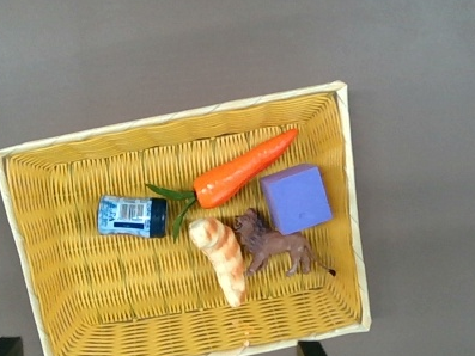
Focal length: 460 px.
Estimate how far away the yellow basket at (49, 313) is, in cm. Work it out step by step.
Physical size: about 38.4 cm
Edges: (23, 271), (355, 205)
Apparent size = sqrt((355 - 23)^2 + (271 - 205)^2) = 338 px
Depth = focal length * physical size / apparent size = 460 * 38.4 / 338 = 52.3 cm
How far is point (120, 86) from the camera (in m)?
0.558
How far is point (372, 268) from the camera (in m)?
0.592
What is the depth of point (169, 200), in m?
0.570
